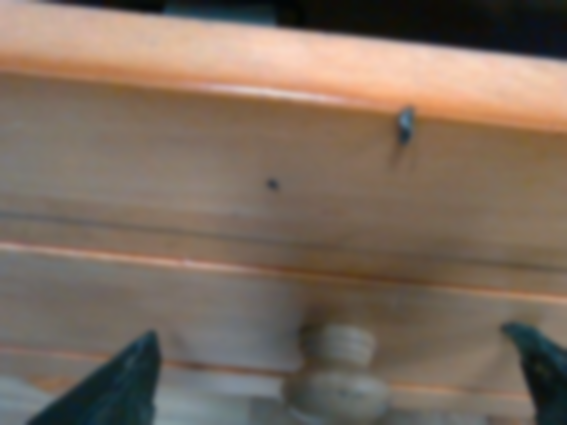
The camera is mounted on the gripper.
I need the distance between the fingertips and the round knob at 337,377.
0.010 metres

